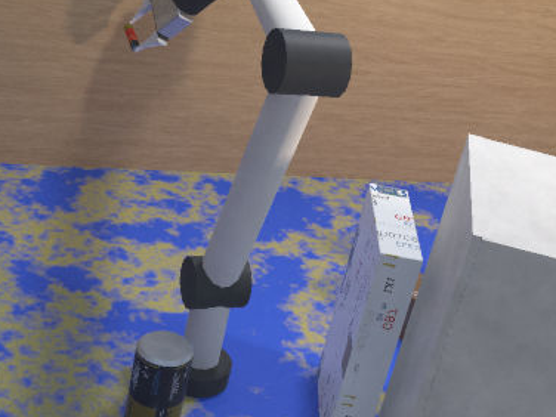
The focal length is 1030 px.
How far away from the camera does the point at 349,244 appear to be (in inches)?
69.00

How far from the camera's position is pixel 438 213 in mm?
1928

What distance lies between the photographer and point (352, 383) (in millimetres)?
1214

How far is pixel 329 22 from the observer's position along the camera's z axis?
1799mm

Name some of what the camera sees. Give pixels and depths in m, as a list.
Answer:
- can [157, 386]: 1.185 m
- box [367, 321]: 1.172 m

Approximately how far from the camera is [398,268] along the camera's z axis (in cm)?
113.8

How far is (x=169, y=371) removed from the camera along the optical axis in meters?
1.177
